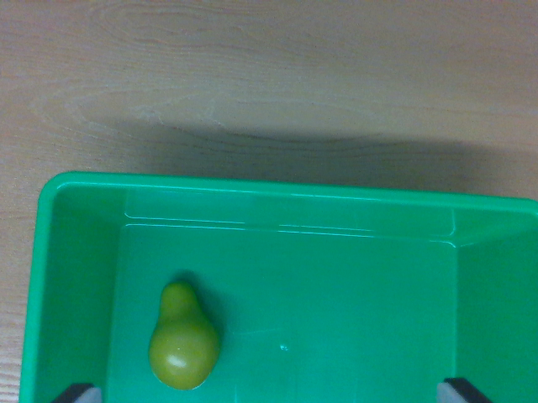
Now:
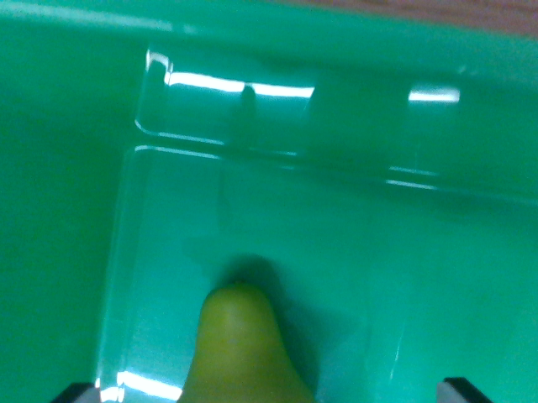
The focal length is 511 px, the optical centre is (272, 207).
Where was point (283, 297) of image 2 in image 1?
[201, 288]
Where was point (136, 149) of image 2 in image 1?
[126, 225]
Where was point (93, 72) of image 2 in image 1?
[115, 197]
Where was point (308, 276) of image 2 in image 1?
[211, 276]
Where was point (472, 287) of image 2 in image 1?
[287, 273]
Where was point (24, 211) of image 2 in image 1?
[86, 252]
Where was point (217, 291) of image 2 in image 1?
[168, 285]
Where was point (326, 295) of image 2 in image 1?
[221, 285]
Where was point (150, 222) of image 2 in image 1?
[134, 259]
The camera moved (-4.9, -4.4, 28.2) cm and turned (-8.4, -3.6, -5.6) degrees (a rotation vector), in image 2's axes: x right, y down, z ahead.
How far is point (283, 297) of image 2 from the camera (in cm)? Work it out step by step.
Same point in image 1: (201, 288)
Lens distortion: small
Corrected for the turn = (201, 288) rotated by (8.4, 3.6, 5.6) degrees = (230, 207)
Disparity in y = 207 - 297 = -90 px
Pixels from centre = 207 - 207 = 0 px
Depth = (focal length * move down - pixels from centre * move ahead) / disparity = (511 * (-4.4) - 0 * 28.2) / (-90) = (-2248.4 - 0) / (-90) = -2248.4 / (-90) = 25.0 cm
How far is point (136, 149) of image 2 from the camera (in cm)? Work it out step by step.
Same point in image 1: (126, 225)
Lens distortion: small
Corrected for the turn = (126, 225) rotated by (8.4, 3.6, 5.6) degrees = (162, 138)
Disparity in x = 162 - 136 = 26 px
Pixels from centre = 162 - 272 = -110 px
Depth = (focal length * move right - pixels from centre * move ahead) / disparity = (511 * (-4.9) - (-110) * 28.2) / 26 = (-2503.9 - (-3102)) / 26 = 598.1 / 26 = 23.0 cm
